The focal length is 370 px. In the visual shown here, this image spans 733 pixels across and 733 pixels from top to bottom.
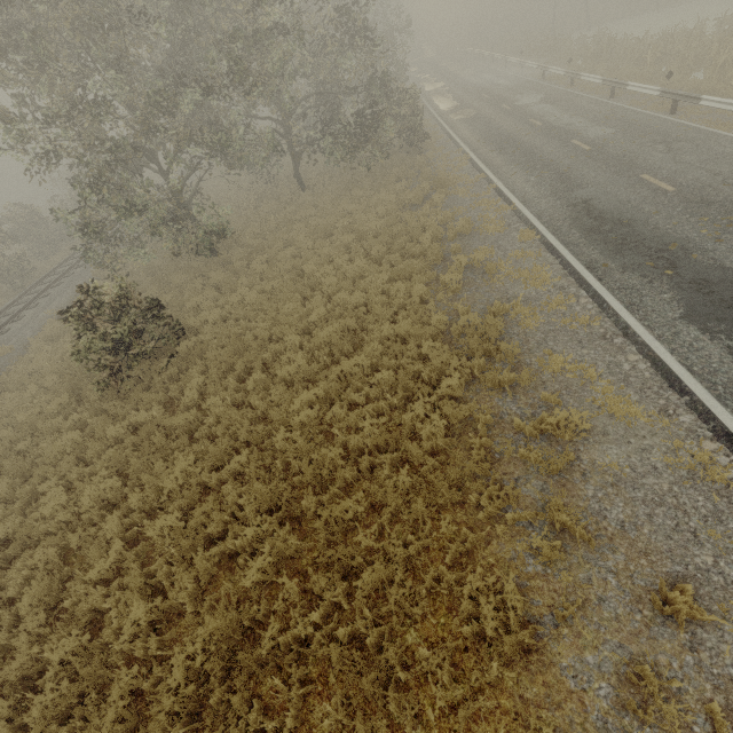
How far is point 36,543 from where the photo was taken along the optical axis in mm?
7754

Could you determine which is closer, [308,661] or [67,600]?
[308,661]

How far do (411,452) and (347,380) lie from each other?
2.95 m

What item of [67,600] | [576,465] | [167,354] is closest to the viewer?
[576,465]

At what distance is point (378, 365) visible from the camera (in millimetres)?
9016

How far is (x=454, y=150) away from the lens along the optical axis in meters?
19.6

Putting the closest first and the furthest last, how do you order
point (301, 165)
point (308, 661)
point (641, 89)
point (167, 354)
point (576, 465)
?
point (308, 661) → point (576, 465) → point (167, 354) → point (641, 89) → point (301, 165)

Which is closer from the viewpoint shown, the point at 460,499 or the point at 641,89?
the point at 460,499

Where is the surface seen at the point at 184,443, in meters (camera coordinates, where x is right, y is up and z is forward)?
(-4.13, -1.76, 8.34)

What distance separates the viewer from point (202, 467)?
26.1 feet

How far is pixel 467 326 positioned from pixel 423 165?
1343cm

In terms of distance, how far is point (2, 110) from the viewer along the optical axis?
1070cm

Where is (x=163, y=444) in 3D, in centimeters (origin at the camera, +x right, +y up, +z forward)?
(-473, -182, 852)

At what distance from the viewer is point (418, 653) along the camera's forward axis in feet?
15.9

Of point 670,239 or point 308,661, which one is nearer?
point 308,661

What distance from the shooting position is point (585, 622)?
4.50 metres

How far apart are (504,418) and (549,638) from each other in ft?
11.1

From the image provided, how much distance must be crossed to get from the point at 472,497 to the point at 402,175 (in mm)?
17117

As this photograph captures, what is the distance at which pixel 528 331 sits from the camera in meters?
8.37

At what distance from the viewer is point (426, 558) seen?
5562 millimetres

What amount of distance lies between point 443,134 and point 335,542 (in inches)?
957

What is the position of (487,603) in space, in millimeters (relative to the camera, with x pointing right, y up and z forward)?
(1598, -3128, 4848)

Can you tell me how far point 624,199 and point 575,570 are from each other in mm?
10898
